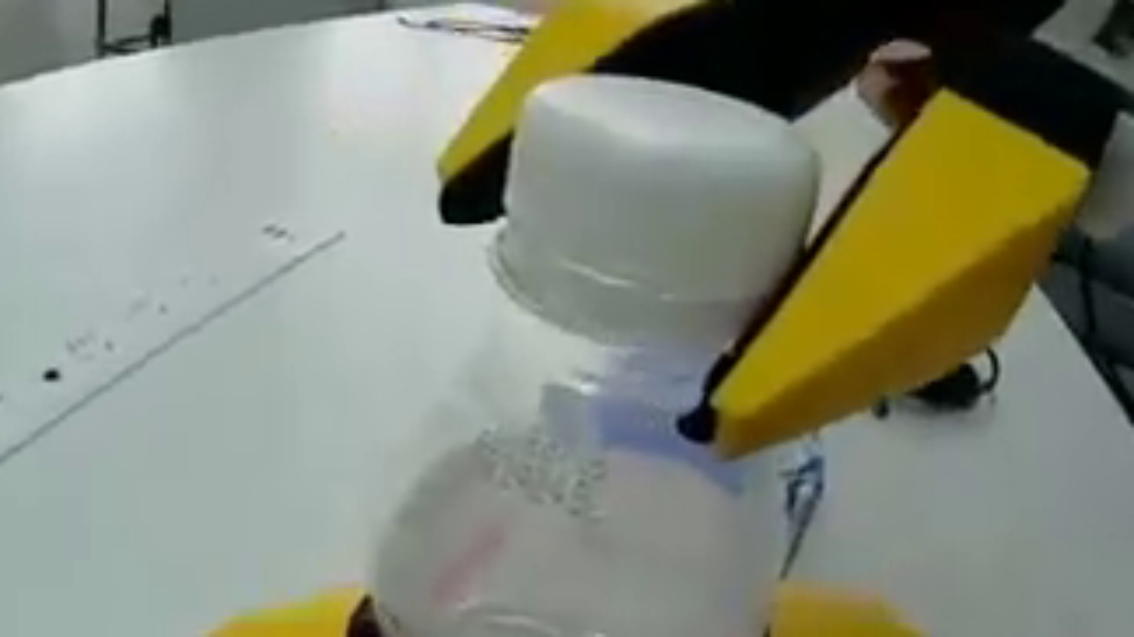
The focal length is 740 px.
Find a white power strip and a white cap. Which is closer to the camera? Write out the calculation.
White power strip: pixel (138, 341), depth ≈ 32.2 cm
White cap: pixel (645, 187), depth ≈ 6.8 cm
Comparison: 6.8 < 32.2
Answer: white cap
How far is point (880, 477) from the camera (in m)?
0.33
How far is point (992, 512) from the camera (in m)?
0.30
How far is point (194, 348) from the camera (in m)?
0.33
